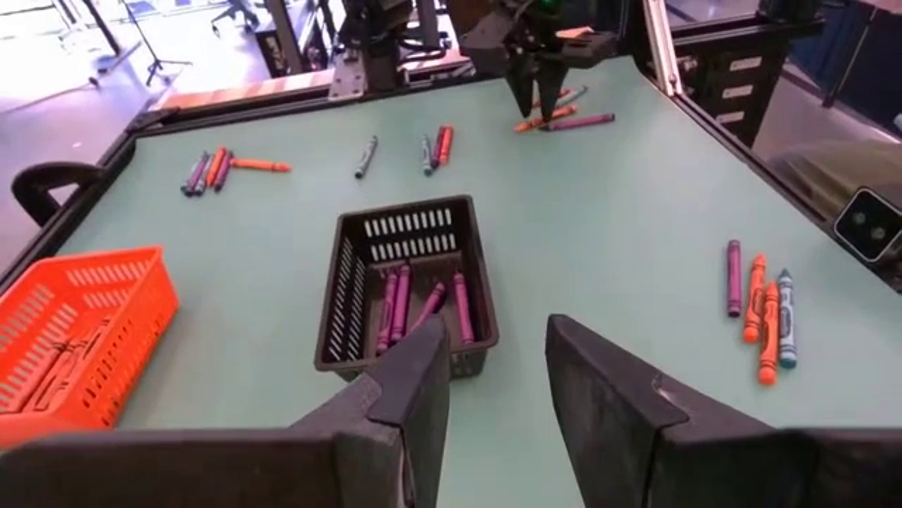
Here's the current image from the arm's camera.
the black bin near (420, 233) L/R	left
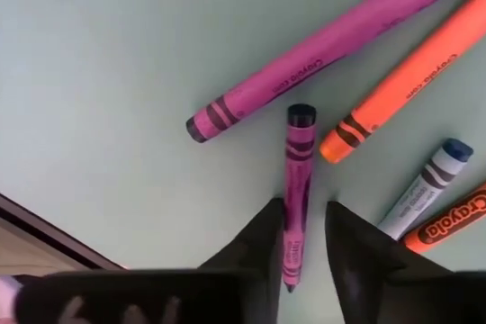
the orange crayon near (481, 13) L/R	right
